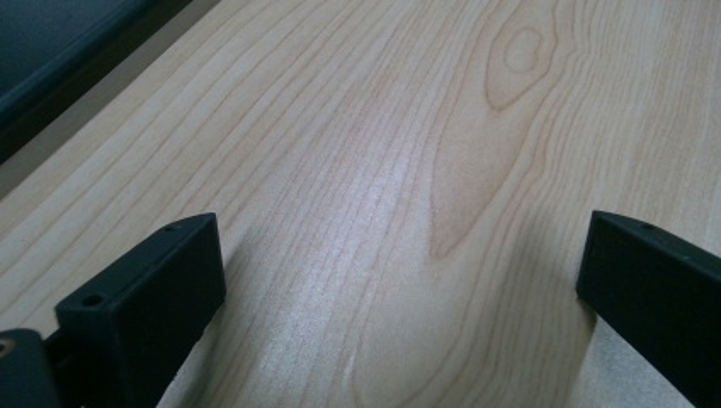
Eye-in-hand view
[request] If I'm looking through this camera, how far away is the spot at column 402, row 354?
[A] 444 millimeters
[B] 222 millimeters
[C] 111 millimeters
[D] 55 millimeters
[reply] C
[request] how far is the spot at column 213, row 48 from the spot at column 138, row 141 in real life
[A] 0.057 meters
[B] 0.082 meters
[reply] A
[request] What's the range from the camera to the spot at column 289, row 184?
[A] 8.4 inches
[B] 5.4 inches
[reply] B
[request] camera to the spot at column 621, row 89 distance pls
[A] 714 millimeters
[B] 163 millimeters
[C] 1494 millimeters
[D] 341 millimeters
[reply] B
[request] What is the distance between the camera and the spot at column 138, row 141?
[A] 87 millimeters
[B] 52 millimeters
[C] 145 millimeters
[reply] C
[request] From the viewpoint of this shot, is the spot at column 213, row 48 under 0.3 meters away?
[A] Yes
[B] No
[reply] A
